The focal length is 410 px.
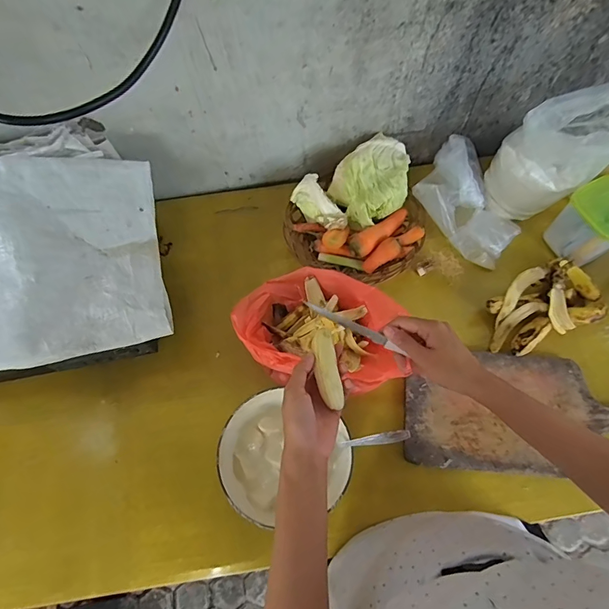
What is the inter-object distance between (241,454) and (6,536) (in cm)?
34.0

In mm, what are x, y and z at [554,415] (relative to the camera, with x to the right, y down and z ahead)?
(241, 107, 380)

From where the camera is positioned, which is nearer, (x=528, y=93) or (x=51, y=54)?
(x=51, y=54)

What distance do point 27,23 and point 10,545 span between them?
25.22 inches

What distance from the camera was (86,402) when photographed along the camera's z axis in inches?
23.96

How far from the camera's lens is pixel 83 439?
59.0 centimetres

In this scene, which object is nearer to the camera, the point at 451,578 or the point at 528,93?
the point at 451,578

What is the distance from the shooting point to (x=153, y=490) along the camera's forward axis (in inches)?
22.15

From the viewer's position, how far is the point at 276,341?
1.918 feet

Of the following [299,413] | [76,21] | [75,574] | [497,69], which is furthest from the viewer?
[497,69]

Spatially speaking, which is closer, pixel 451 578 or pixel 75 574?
pixel 451 578

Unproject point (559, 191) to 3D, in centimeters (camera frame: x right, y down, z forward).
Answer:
(38.3, -16.7, 60.7)

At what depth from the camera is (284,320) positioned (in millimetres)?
602

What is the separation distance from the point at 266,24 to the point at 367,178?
244 millimetres

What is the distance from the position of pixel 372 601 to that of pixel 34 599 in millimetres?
441

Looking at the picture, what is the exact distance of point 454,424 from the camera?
1.833ft

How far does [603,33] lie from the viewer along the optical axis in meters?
0.571

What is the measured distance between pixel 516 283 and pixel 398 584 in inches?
17.64

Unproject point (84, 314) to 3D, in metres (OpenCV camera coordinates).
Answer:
(-0.285, 0.015, 0.532)

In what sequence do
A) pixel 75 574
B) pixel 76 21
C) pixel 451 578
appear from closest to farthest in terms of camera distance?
1. pixel 451 578
2. pixel 76 21
3. pixel 75 574

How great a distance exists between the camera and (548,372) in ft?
1.904

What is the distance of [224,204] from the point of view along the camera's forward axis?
733 mm

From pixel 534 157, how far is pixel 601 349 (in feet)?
1.009
